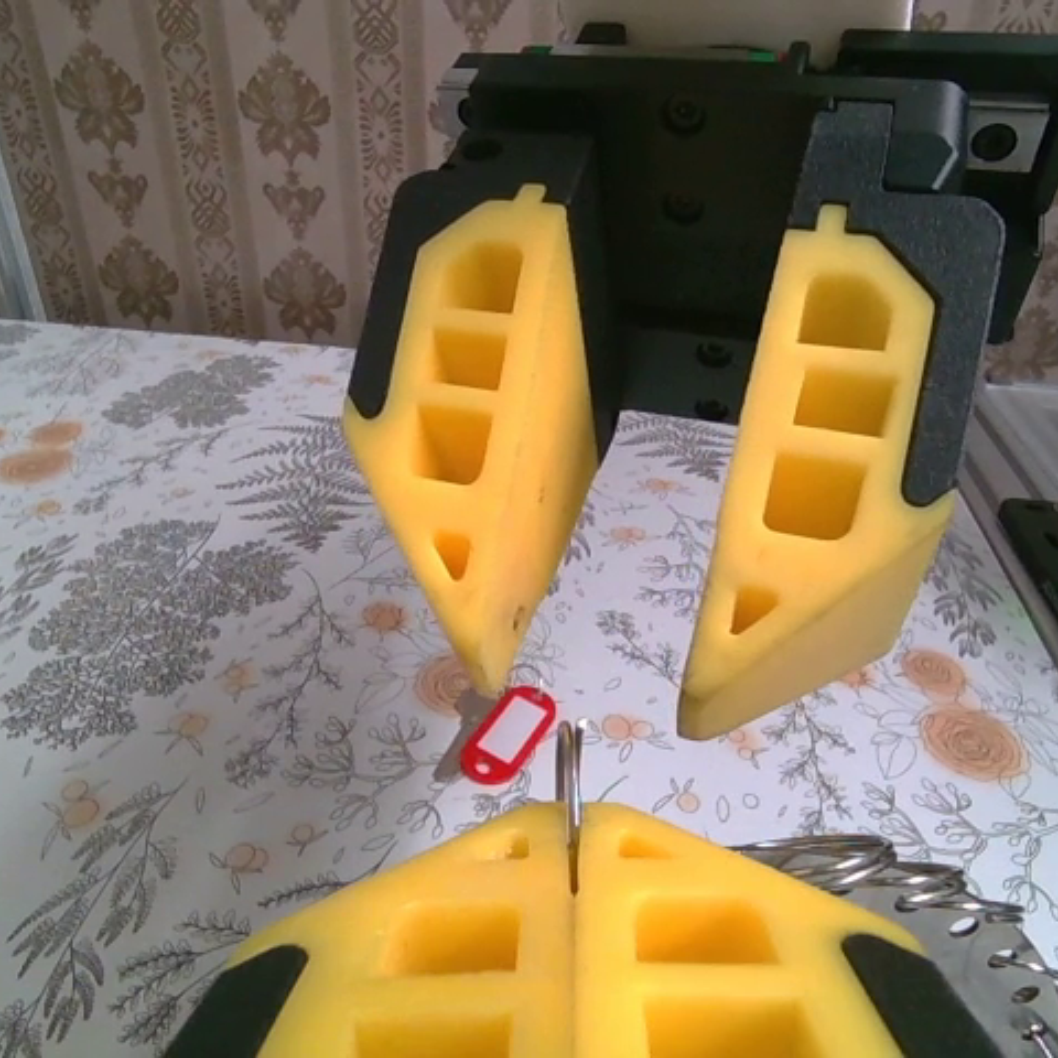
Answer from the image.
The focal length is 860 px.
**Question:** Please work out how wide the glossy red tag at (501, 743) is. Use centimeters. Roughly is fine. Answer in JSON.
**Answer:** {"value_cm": 2}

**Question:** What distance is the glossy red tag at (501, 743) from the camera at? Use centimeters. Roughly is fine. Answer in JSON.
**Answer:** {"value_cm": 32}

